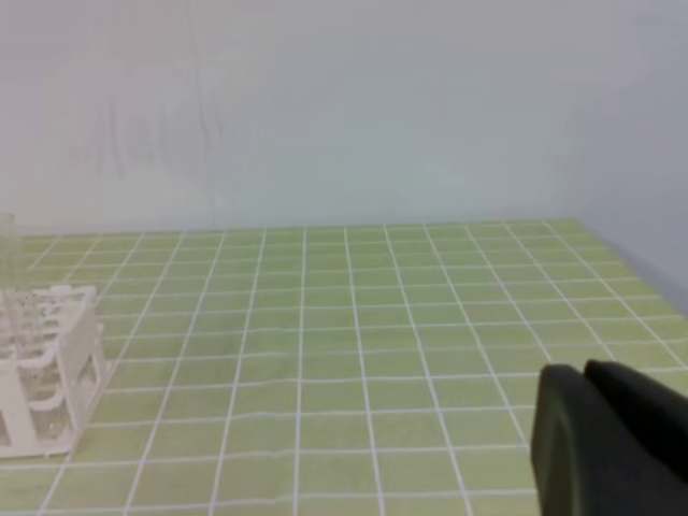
From where the camera stands, is pixel (478, 346) or pixel (36, 274) closer?
pixel (478, 346)

From this vantage point, how far off is pixel (330, 221)?
Estimated at 78.2 centimeters.

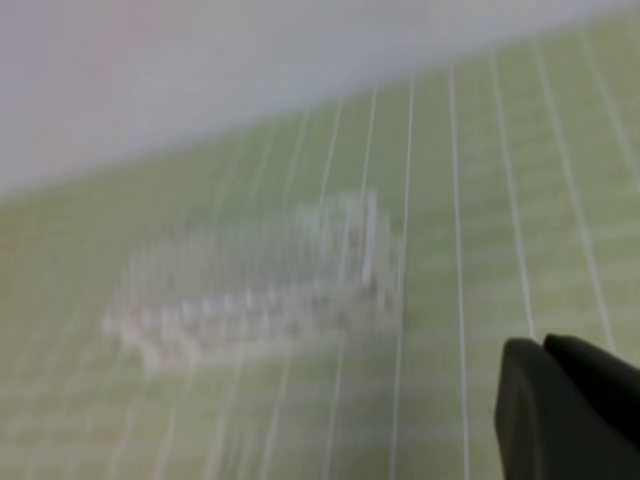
From where the camera stands, is pixel (294, 423) or pixel (631, 51) closer?
pixel (294, 423)

From this vantage point, how far off is pixel (85, 352)?
Estimated at 59.9 centimeters.

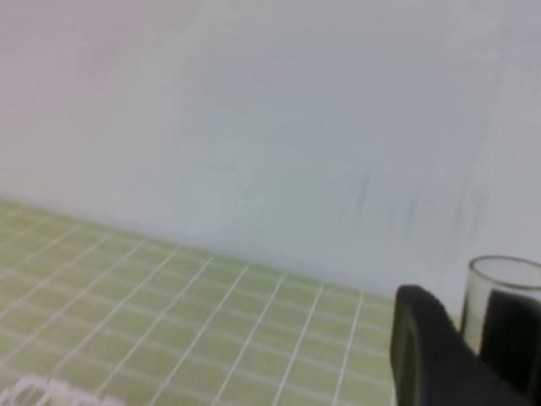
From where the camera stands, is pixel (211, 19) or pixel (40, 189) closer?
pixel (211, 19)

From this vantage point, how far off is pixel (336, 56)?
Estimated at 50.5 centimeters.

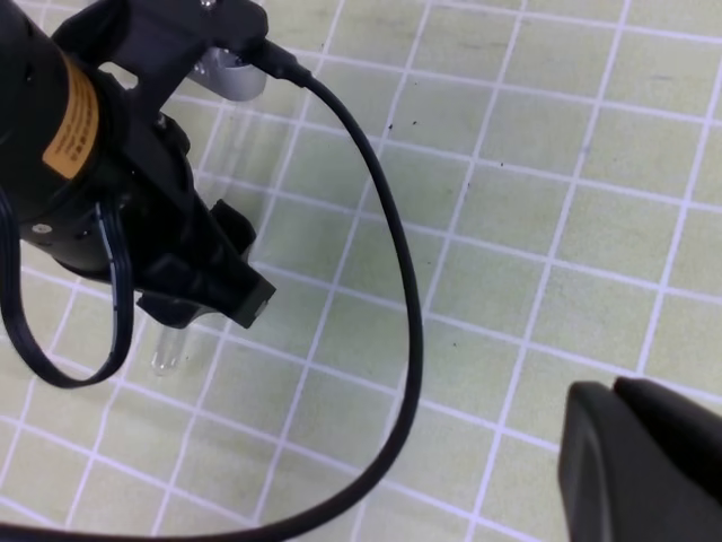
From where the camera stands, is pixel (85, 426) or pixel (675, 382) closer?
pixel (675, 382)

From this vantage point, how far off is pixel (439, 304)?
Estimated at 31.9 centimeters.

